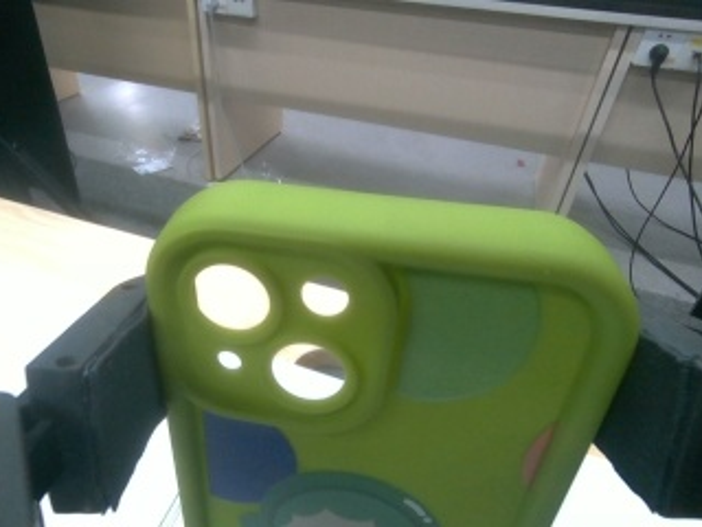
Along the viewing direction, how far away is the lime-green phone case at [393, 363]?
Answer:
Roughly 7.9 cm from the viewpoint.
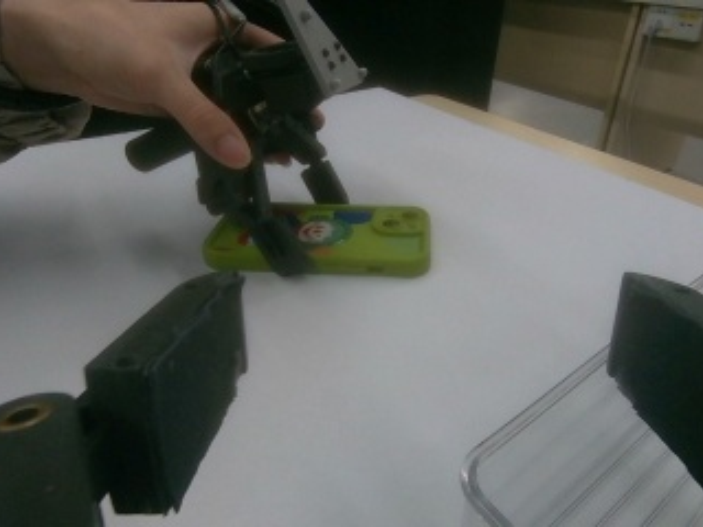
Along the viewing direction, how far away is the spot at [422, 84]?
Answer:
Roughly 141.9 cm from the viewpoint.
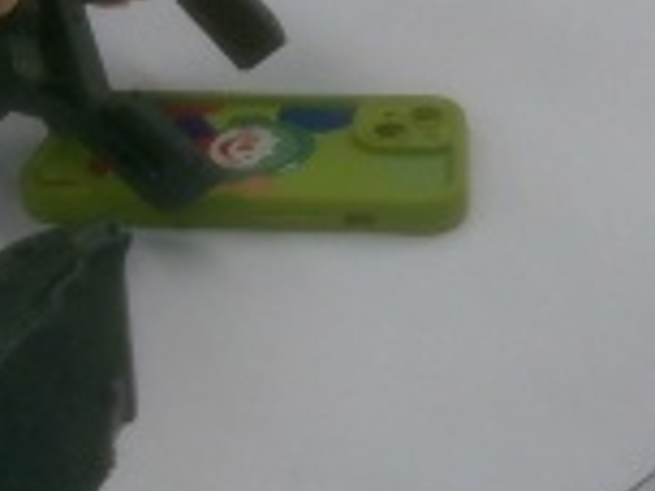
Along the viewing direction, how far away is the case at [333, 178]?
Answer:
Roughly 31.5 cm from the viewpoint.
